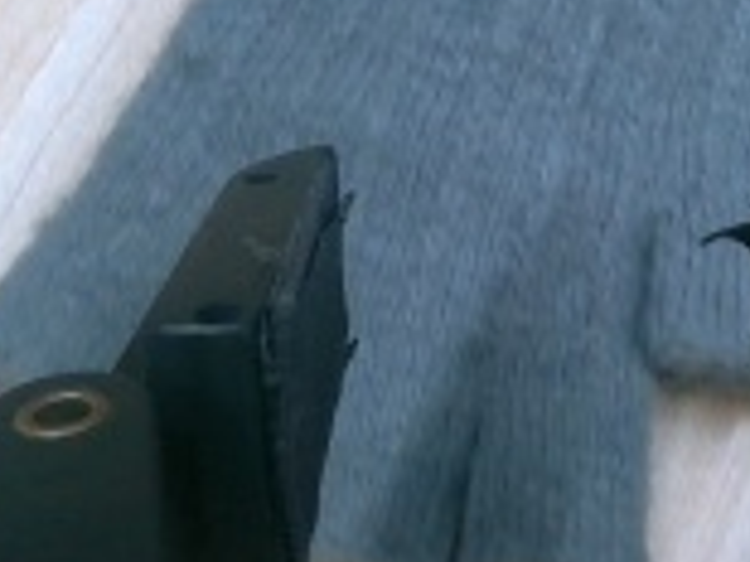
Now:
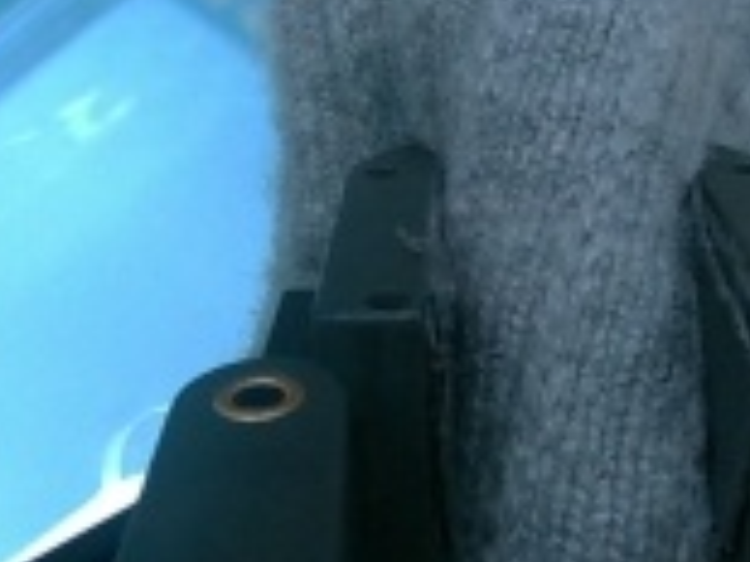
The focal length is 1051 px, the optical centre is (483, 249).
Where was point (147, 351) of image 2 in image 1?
out of view
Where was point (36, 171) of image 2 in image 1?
out of view
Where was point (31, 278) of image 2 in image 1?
out of view
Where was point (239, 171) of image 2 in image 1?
out of view
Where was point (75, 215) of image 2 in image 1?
out of view
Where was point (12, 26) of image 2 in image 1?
out of view
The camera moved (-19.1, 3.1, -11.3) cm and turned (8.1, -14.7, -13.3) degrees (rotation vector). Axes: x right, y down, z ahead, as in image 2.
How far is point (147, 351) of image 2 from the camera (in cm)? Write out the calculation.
Same point in image 1: out of view, so can't triangulate
Estimated depth ~ 25.8 cm
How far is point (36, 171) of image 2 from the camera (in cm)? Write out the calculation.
Same point in image 1: out of view, so can't triangulate
Estimated depth ~ 28.0 cm
